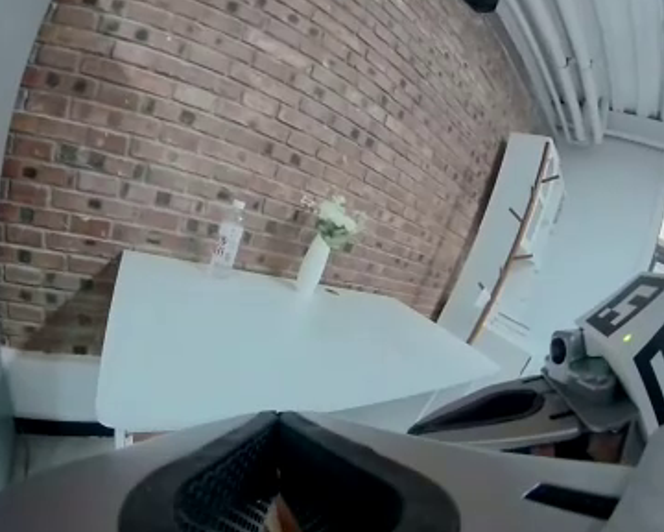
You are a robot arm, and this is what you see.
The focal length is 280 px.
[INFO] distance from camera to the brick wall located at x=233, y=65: 0.646 m
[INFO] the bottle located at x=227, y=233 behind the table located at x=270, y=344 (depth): 0.171 m
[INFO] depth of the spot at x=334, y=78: 0.847 m
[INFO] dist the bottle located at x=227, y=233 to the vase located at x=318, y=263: 0.304 m
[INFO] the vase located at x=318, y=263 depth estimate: 0.879 m
